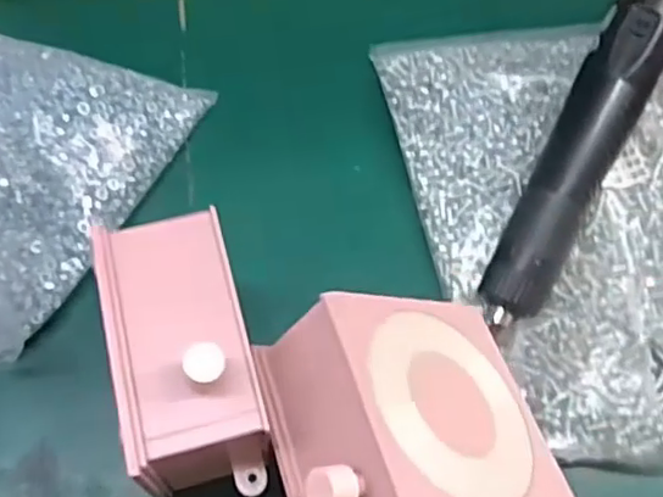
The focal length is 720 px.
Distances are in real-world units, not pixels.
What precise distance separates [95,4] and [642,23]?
405mm

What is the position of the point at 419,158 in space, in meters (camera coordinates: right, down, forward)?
(0.054, -0.056, 0.437)

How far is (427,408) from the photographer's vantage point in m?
0.30

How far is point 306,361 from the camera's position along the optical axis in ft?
1.00

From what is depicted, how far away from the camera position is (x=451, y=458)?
0.953 feet

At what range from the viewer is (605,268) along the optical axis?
1.298 ft

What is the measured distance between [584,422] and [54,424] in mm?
278

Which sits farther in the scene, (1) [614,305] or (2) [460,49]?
(2) [460,49]

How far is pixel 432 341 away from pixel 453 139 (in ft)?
0.50

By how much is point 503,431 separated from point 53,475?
22.7cm

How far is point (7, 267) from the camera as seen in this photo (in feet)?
1.30

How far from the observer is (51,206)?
0.40m

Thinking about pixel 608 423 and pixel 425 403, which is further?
pixel 608 423

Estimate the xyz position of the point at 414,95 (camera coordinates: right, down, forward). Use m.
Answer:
(0.052, -0.097, 0.447)

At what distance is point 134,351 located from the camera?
29.4 centimetres

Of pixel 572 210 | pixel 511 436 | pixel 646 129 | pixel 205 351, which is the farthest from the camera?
pixel 646 129

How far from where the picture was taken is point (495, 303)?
0.38 metres

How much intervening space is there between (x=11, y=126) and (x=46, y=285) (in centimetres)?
9.5

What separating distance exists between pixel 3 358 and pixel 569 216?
0.31 m

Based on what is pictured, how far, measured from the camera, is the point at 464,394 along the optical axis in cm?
32.0

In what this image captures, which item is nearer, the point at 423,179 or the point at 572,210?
the point at 572,210

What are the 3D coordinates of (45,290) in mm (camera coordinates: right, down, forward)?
(-160, 23, 395)

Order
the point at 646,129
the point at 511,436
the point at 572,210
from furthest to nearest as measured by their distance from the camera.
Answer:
the point at 646,129 > the point at 572,210 > the point at 511,436
